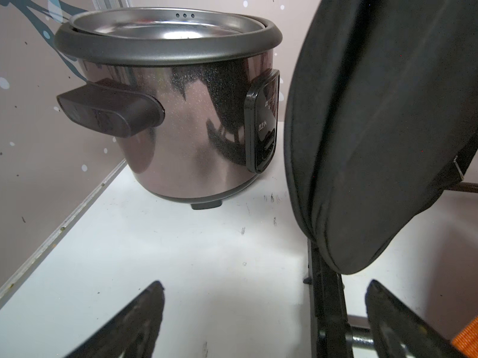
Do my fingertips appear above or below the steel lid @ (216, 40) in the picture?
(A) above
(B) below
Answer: B
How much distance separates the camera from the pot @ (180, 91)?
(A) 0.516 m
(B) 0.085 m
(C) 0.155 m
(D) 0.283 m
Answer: C
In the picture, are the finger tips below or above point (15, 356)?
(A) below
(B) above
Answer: B
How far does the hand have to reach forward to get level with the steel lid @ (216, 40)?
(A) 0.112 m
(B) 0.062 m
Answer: A
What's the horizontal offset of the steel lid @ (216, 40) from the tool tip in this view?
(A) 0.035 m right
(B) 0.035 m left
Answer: B
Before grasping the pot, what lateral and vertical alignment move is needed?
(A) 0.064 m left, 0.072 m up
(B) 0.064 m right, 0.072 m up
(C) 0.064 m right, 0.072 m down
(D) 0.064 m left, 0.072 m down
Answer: A
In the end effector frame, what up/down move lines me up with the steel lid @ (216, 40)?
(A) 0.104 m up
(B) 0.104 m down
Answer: A
